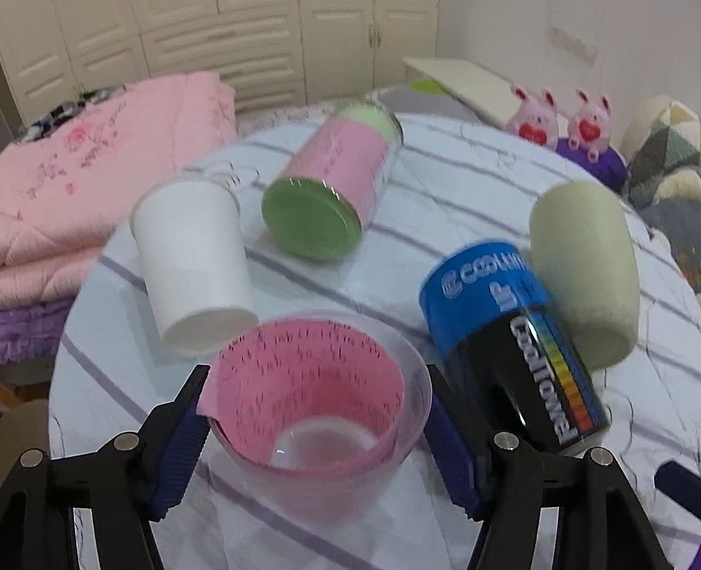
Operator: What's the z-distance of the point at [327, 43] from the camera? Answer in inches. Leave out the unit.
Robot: 59.5
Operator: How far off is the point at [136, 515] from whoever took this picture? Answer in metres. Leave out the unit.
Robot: 0.047
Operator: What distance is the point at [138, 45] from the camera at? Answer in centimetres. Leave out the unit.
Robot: 116.0
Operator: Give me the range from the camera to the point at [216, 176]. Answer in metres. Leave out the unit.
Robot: 0.296
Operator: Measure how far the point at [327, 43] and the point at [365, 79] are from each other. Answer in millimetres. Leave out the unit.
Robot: 315
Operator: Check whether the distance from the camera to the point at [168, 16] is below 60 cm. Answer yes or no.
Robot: no
